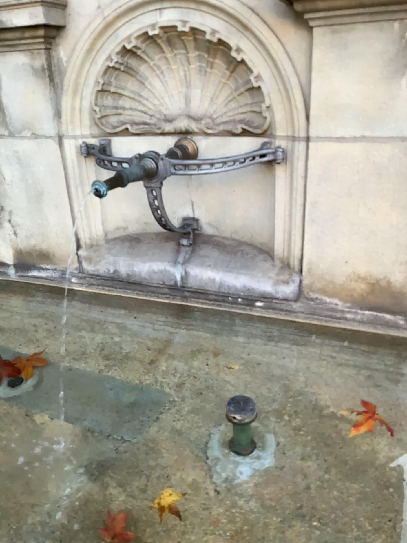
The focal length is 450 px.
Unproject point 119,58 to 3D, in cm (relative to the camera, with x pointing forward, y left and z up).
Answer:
(155, 29, 73)

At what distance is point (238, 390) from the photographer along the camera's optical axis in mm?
1509

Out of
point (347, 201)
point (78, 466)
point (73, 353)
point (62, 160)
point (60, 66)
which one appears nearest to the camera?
point (78, 466)

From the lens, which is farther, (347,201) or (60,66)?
(60,66)

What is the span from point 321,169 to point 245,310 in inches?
23.2

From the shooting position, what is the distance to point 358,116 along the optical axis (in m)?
1.29

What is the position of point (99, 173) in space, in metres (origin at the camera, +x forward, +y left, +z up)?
(1.71, 0.39, 0.37)

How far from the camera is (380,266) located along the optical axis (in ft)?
4.72

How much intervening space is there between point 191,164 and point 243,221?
34 cm

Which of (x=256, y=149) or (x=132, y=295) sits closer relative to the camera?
(x=256, y=149)

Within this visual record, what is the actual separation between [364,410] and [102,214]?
1214mm

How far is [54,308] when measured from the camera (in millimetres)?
2081

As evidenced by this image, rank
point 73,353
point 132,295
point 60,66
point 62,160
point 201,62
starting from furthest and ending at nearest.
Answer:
point 73,353 > point 132,295 > point 62,160 > point 60,66 > point 201,62

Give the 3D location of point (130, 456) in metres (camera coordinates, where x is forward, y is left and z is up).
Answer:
(1.11, 0.18, -0.45)

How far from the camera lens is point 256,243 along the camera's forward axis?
167 cm

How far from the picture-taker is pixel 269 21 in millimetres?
1295

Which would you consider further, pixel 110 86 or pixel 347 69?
pixel 110 86

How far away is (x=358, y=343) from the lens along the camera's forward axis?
159 centimetres

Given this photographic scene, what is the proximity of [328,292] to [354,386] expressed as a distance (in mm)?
319

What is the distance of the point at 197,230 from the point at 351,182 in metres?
0.64

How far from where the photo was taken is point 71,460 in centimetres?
109

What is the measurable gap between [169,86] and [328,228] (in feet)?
2.44

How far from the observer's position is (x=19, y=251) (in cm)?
202
